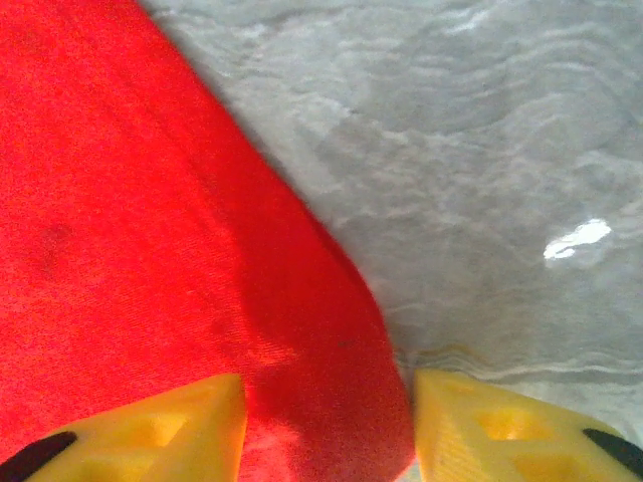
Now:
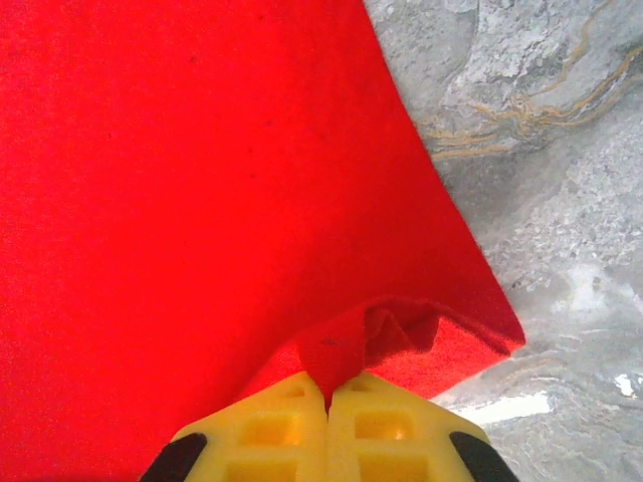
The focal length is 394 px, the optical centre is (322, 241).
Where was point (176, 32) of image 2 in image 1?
out of view
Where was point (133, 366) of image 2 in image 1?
out of view
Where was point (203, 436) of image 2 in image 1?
on the gripper
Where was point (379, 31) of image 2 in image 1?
out of view
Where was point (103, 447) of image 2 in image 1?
out of view
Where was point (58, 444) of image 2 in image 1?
out of view
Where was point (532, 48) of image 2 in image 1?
out of view
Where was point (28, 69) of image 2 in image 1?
out of view
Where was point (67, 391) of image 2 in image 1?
out of view
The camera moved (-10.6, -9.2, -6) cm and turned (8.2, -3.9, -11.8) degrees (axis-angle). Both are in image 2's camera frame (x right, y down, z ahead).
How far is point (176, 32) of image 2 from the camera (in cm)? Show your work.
In image 1: out of view, so can't triangulate
Estimated depth ~ 18.0 cm
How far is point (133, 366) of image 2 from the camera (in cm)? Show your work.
In image 1: out of view, so can't triangulate
Estimated depth ~ 21.7 cm
